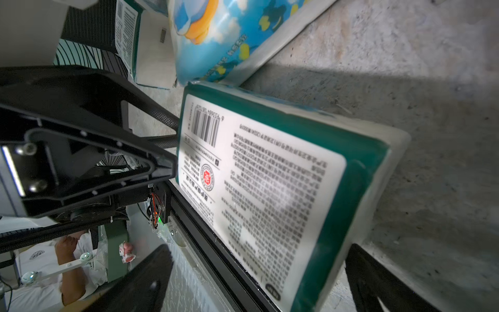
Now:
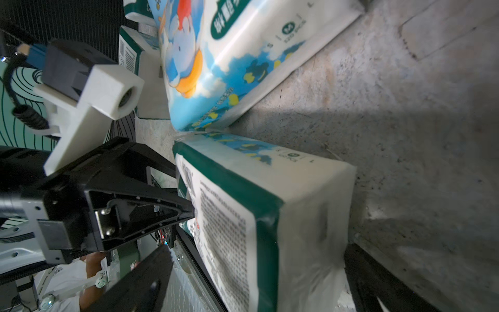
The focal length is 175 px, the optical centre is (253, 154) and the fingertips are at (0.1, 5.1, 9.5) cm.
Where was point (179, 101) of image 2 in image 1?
[187, 49]
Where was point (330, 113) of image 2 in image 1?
[343, 67]
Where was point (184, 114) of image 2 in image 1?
[193, 64]
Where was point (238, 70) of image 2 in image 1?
[255, 10]
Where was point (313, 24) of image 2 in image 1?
out of view
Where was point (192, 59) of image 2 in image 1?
[205, 0]
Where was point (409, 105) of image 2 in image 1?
[424, 51]
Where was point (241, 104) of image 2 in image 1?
[251, 61]
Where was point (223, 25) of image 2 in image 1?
out of view
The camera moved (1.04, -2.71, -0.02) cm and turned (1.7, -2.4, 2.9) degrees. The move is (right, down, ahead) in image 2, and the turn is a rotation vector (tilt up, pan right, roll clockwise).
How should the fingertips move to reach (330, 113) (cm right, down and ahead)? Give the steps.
Same point in image 1: (343, 67)
Lens distortion: small
With the camera's turn undone = (343, 67) rotated by (-1.7, 2.4, -2.9) degrees = (347, 67)
Disparity in y = 67 - 113 = -46 px
Pixels from centre = 67 - 154 = -87 px
Depth = (focal length · move down - pixels from centre · move ahead) / disparity = (175 · (-2.71) - (-87) · (-0.02)) / (-46) = (-474.25 - 1.74) / (-46) = -475.99 / (-46) = 10.3 cm
Right of the camera ≈ 4.5 cm
Down from the camera ≈ -2.2 cm
Offset = (right, down, depth) - fingertips = (4.5, -2.2, 10.3) - (0.1, 5.1, 9.5) = (4.4, -7.3, 0.8) cm
Between the fingers? no
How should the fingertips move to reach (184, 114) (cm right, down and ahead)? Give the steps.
Same point in image 1: (193, 64)
Lens distortion: small, but non-square pixels can throw off triangulation
Depth ≈ 13.4 cm
Right of the camera ≈ -5.3 cm
Down from the camera ≈ -2.8 cm
Offset = (right, down, depth) - fingertips = (-5.3, -2.8, 13.4) - (0.1, 5.1, 9.5) = (-5.4, -7.9, 3.9) cm
Between the fingers? no
